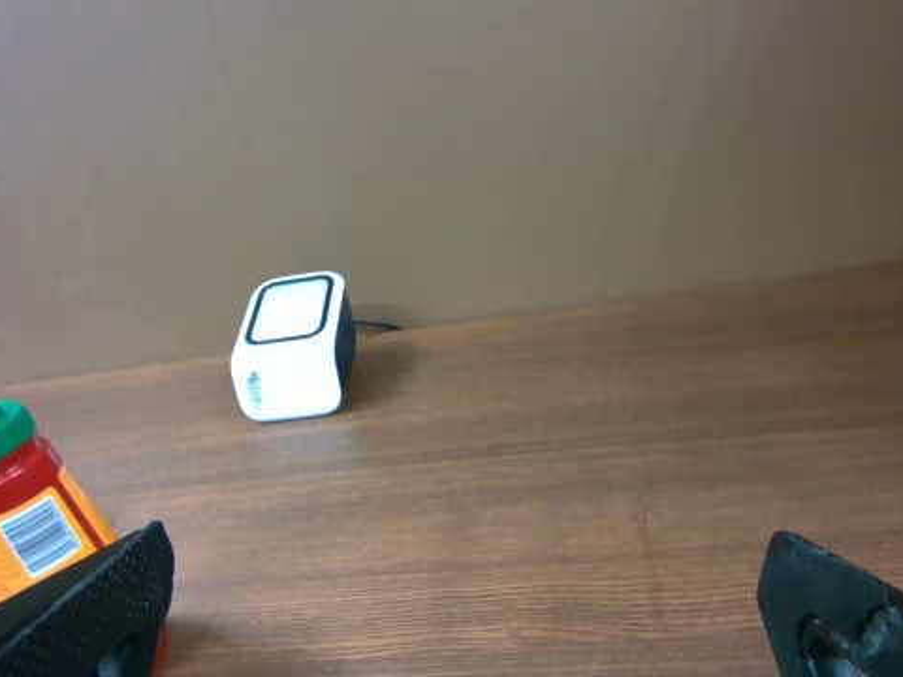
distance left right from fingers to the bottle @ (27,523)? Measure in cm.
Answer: Left: 11.8 centimetres
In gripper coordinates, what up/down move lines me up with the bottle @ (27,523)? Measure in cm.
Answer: Down: 4.2 centimetres
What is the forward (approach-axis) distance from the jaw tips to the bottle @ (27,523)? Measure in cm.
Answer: 5.4 centimetres
